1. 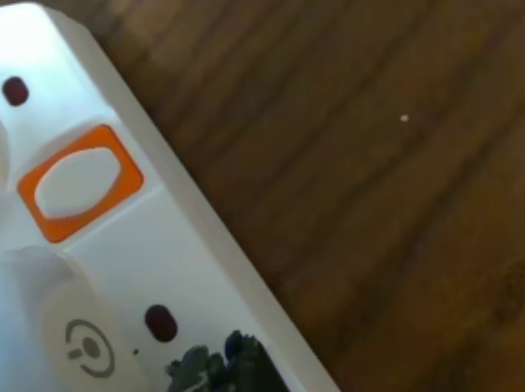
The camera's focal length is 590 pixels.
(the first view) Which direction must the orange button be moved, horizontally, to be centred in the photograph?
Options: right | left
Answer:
right
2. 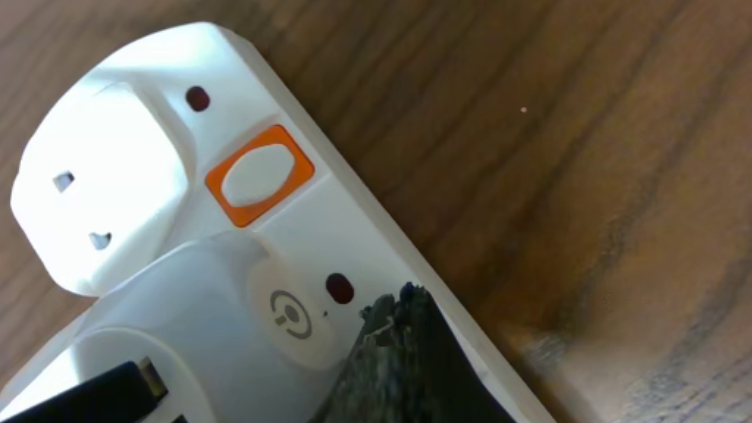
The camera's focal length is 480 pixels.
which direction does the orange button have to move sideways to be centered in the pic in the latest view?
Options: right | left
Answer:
right
